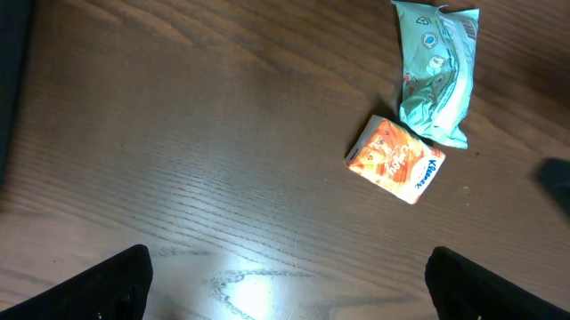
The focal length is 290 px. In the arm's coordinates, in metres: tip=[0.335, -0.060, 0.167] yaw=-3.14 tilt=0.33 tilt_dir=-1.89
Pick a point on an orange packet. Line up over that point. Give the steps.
Orange packet: at (390, 158)
Spot straight below the gripper: (266, 170)
Offset right in the image ≈ 0.105 m
Offset up in the image ≈ 0.015 m
Image right, in the arm's axes = (cos(yaw), sin(yaw)) = (cos(-3.14), sin(-3.14)) = (-1.000, -0.002)
Image up, in the arm's axes = (-sin(yaw), cos(yaw)) = (0.002, -1.000)
Move = offset right · image right + offset up · image up = 0.105 · (-1.000, -0.002) + 0.015 · (0.002, -1.000) = (-0.105, -0.015) m
New position = tip + move = (0.335, -0.060) + (-0.105, -0.015) = (0.230, -0.075) m
Distance to move = √((-0.105)² + (-0.015)²) = 0.106 m
Lined up before the move (within 0.02 m)? 0.106 ≥ 0.02, so no
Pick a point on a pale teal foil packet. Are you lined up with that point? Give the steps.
Pale teal foil packet: at (438, 34)
Spot straight below the gripper: (266, 170)
Offset right in the image ≈ 0.135 m
Offset up in the image ≈ 0.116 m
Image right, in the arm's axes = (cos(yaw), sin(yaw)) = (cos(-3.14), sin(-3.14)) = (-1.000, -0.002)
Image up, in the arm's axes = (-sin(yaw), cos(yaw)) = (0.002, -1.000)
Move = offset right · image right + offset up · image up = 0.135 · (-1.000, -0.002) + 0.116 · (0.002, -1.000) = (-0.135, -0.116) m
New position = tip + move = (0.335, -0.060) + (-0.135, -0.116) = (0.200, -0.176) m
Distance to move = √((-0.135)² + (-0.116)²) = 0.178 m
Lined up (within 0.02 m)? 0.178 ≥ 0.02, so no
